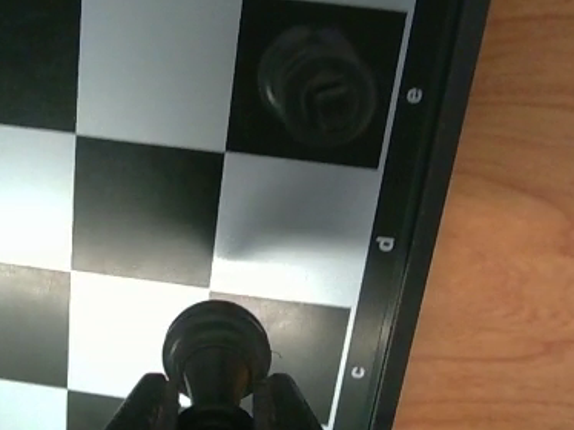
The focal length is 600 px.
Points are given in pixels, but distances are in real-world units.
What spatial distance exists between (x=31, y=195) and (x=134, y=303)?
1.30 inches

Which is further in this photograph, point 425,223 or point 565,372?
point 565,372

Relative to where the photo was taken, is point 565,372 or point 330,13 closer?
point 330,13

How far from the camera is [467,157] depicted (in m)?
0.14

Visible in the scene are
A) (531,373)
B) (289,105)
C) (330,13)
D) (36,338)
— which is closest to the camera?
(289,105)

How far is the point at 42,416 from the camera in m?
0.14

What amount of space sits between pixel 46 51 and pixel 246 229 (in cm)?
5.5

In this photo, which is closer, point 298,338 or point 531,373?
point 298,338

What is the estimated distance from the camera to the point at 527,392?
0.17 meters

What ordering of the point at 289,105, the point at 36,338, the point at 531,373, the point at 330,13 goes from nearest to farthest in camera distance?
the point at 289,105 → the point at 330,13 → the point at 36,338 → the point at 531,373

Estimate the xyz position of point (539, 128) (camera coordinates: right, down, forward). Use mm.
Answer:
(56, -20, 142)

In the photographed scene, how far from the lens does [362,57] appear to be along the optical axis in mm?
119

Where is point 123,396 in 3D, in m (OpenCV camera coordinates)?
(-0.039, 0.044, 0.142)

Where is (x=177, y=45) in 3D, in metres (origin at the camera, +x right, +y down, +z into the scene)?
(-0.022, -0.034, 0.116)

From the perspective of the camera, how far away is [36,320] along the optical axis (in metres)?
0.14

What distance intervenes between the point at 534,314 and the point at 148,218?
0.323ft

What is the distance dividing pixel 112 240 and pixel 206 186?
0.080ft

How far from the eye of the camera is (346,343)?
0.14 metres

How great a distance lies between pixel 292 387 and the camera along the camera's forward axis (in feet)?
0.28

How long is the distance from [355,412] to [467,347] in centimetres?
3.5

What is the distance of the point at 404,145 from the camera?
0.12 meters

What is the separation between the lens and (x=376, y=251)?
0.434ft

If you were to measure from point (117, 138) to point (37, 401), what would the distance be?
2.74 inches
